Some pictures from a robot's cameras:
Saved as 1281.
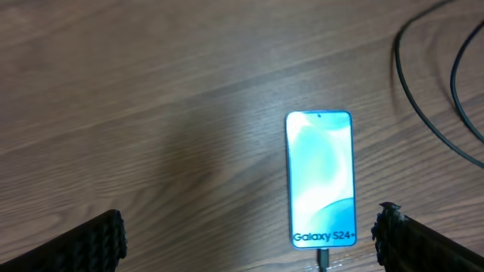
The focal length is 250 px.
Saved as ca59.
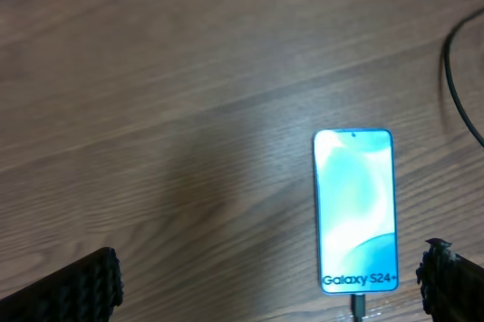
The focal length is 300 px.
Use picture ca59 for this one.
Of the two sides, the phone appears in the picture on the right.
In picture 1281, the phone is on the right.
